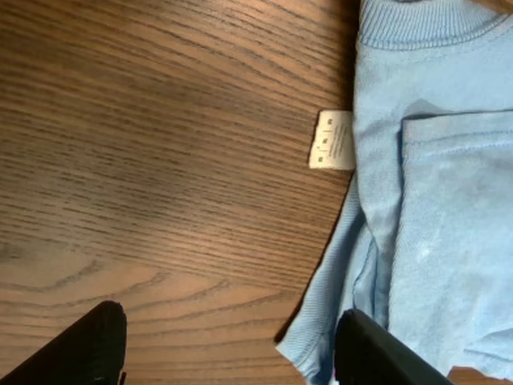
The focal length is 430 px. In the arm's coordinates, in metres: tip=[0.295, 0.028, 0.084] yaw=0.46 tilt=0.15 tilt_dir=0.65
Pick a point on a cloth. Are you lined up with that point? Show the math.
Cloth: pixel (488, 249)
Going straight down, the gripper lands at: (199, 162)
Error right in the image: about 0.133 m
Error up in the image: about -0.041 m
Image right, in the arm's axes = (cos(yaw), sin(yaw)) = (cos(0.46), sin(0.46)) = (0.896, 0.444)
Image up, in the arm's axes = (-sin(yaw), cos(yaw)) = (-0.444, 0.896)
Move = error right * image right + error up * image up = 0.133 * (0.896, 0.444) + (-0.041) * (-0.444, 0.896) = (0.137, 0.022) m
New position = tip + move = (0.295, 0.028) + (0.137, 0.022) = (0.432, 0.050) m
Length of the move = sqrt(0.137^2 + 0.022^2) = 0.139 m
Lined up (within 0.02 m)? 0.139 >= 0.02, so no
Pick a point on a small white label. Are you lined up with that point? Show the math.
Small white label: pixel (332, 149)
Going straight down, the gripper lands at: (199, 162)
Error right in the image: about 0.058 m
Error up in the image: about 0.004 m
Image right, in the arm's axes = (cos(yaw), sin(yaw)) = (cos(0.46), sin(0.46)) = (0.896, 0.444)
Image up, in the arm's axes = (-sin(yaw), cos(yaw)) = (-0.444, 0.896)
Move = error right * image right + error up * image up = 0.058 * (0.896, 0.444) + 0.004 * (-0.444, 0.896) = (0.050, 0.029) m
New position = tip + move = (0.295, 0.028) + (0.050, 0.029) = (0.345, 0.057) m
Length of the move = sqrt(0.050^2 + 0.029^2) = 0.058 m
Lined up (within 0.02 m)? 0.058 >= 0.02, so no
